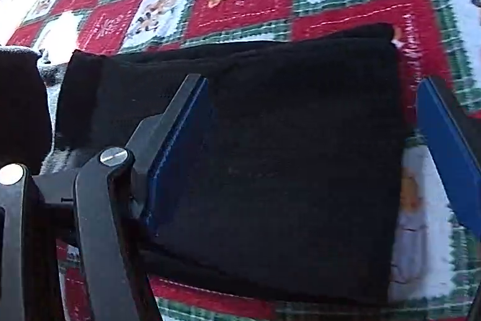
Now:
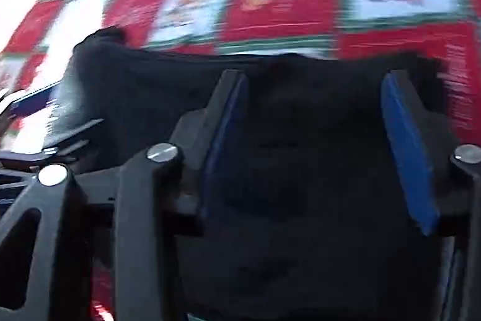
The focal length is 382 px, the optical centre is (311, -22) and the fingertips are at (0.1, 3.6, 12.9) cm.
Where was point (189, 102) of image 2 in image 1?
[159, 99]
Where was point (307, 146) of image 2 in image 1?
[270, 124]
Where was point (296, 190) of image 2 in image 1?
[264, 167]
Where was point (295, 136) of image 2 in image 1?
[258, 116]
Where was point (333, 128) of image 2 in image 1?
[293, 105]
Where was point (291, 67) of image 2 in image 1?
[249, 55]
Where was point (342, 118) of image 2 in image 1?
[301, 94]
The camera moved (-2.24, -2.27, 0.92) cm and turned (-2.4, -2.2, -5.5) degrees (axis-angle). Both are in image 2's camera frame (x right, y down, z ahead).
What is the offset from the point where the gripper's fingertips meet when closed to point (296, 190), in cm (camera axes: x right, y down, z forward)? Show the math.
Same point in image 1: (264, 167)
Lens distortion: too large to triangulate
Depth by eye ≈ 17.1 cm
Right of the camera ≈ -0.8 cm
Down from the camera ≈ 10.6 cm
Offset = (right, down, depth) − fingertips = (-0.8, 10.6, 17.1) − (0.1, 3.6, 12.9) = (-0.9, 7.0, 4.2) cm
Between the fingers? no
